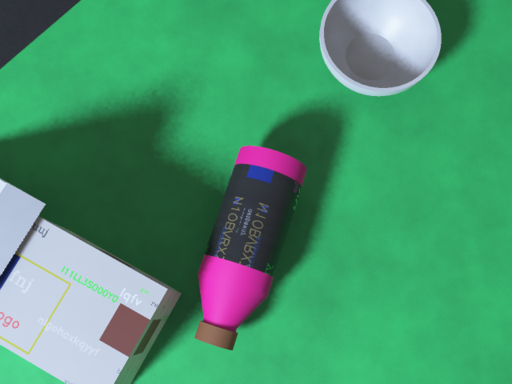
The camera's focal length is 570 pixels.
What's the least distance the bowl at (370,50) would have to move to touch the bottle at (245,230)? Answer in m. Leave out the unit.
0.076
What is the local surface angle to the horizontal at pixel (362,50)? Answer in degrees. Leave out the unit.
0
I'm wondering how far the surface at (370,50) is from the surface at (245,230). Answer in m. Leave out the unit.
0.206
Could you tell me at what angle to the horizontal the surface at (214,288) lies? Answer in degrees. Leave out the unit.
37
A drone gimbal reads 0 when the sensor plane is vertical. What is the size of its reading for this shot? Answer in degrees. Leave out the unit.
78
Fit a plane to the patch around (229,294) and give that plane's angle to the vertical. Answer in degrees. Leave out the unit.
63
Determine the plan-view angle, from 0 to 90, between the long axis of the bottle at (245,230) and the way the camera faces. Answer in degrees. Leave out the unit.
16
